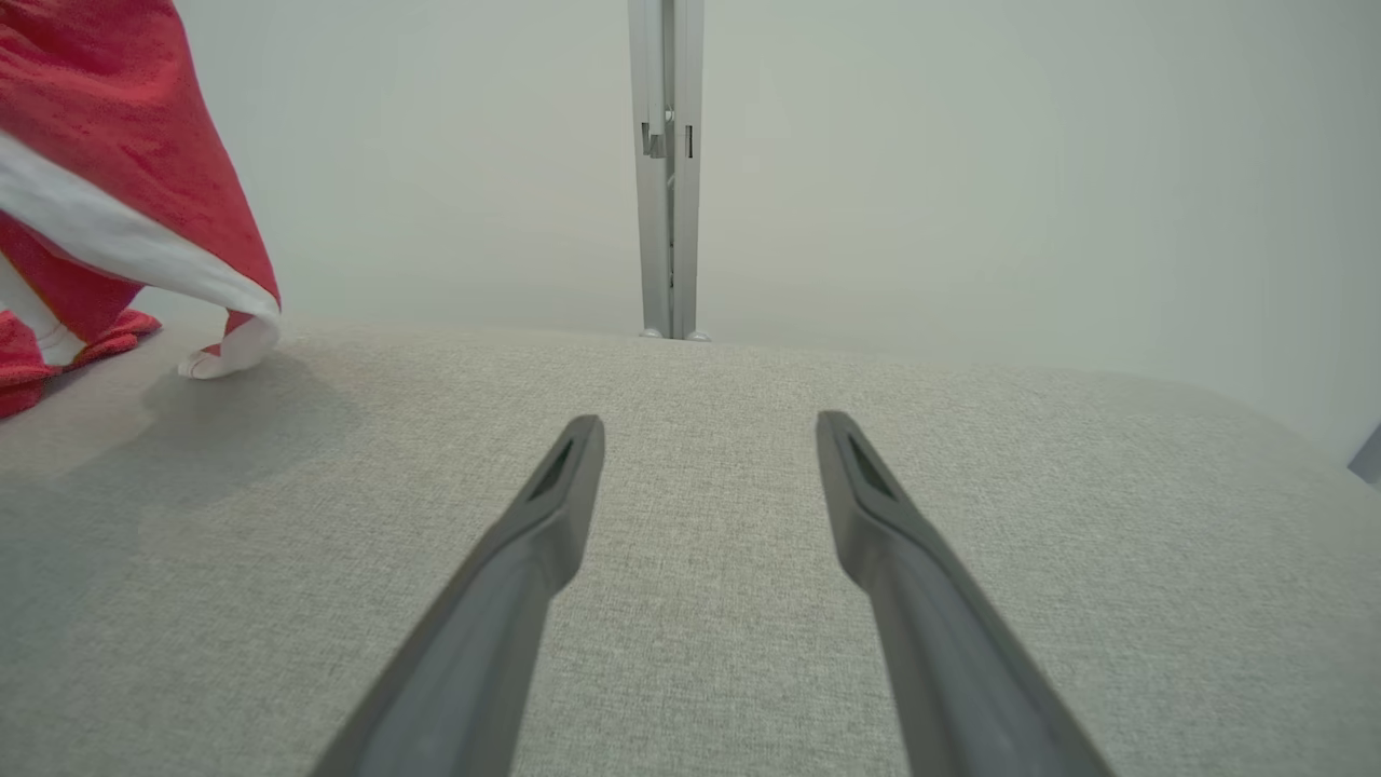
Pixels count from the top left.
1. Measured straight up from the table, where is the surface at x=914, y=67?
19.3cm.
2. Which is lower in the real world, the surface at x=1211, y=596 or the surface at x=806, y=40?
The surface at x=1211, y=596.
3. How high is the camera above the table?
18.7cm.
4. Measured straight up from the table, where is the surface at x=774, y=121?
13.4cm.
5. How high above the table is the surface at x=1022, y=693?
13.1cm.
